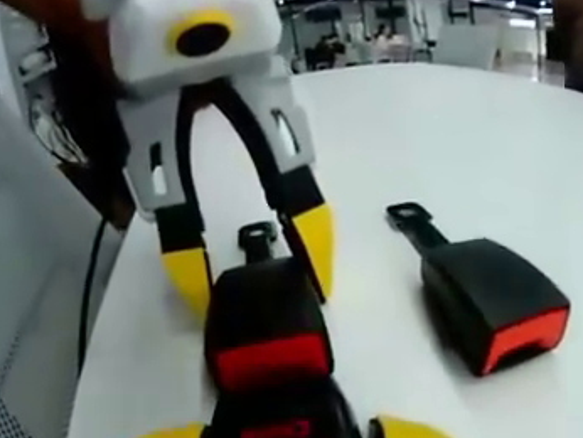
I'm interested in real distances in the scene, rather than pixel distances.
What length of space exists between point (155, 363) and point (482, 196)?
0.900ft

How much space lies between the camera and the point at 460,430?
107 mm

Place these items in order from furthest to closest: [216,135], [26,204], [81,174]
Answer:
1. [81,174]
2. [216,135]
3. [26,204]

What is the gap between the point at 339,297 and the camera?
0.618 feet

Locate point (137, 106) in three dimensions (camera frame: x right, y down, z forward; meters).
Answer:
(-0.076, -0.059, 0.162)

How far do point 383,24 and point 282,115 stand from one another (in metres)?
6.338

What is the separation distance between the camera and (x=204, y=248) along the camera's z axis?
0.562 ft

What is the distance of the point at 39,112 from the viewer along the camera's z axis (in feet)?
3.003

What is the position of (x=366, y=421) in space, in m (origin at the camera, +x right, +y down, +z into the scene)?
(0.030, 0.077, 0.119)

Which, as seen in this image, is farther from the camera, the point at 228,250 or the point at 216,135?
the point at 216,135

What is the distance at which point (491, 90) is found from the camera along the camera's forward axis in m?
0.746

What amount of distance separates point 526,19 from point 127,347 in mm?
6782

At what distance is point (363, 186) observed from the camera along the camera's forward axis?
31.7 centimetres

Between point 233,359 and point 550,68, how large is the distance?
6.231m

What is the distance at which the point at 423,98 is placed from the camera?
667 millimetres

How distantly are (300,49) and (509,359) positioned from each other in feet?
20.832

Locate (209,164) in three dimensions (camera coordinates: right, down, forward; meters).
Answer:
(-0.107, -0.074, 0.462)

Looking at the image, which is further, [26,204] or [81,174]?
[81,174]

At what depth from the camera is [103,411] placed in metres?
0.135

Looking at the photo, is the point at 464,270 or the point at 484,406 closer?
the point at 484,406

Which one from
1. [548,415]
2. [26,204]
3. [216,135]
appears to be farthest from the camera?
[216,135]

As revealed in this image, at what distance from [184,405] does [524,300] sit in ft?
0.506

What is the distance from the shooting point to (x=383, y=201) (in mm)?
285
